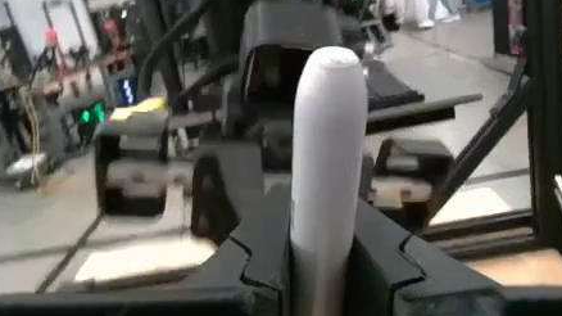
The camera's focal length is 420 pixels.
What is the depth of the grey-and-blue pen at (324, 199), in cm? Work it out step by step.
True size: about 1.1 cm
Edges: (292, 198), (357, 200)
Apparent size = sqrt((357 - 292)^2 + (200 - 198)^2) = 65 px
Depth = focal length * true size / apparent size = 420 * 1.1 / 65 = 7.1 cm
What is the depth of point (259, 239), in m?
0.073
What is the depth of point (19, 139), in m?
4.155
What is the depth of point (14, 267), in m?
2.488
